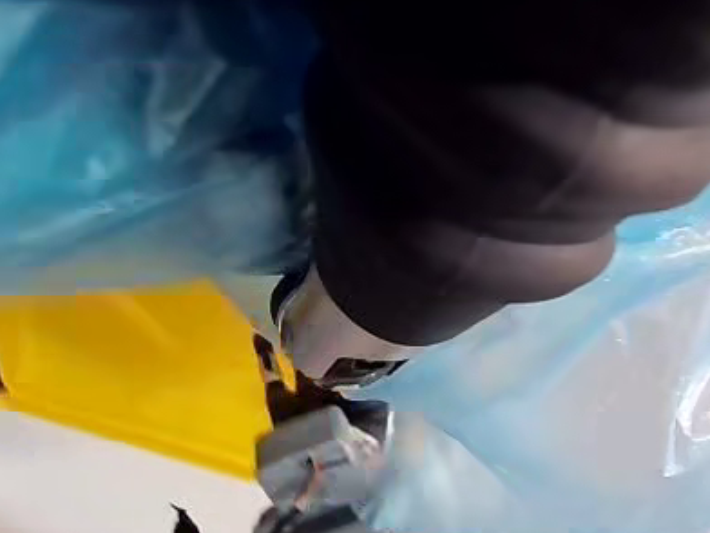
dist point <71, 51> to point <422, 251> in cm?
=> 5.9 cm
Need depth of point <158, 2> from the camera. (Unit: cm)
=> 8.1 cm
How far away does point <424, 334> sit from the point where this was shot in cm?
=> 9.6 cm
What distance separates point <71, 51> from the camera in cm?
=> 8.3 cm
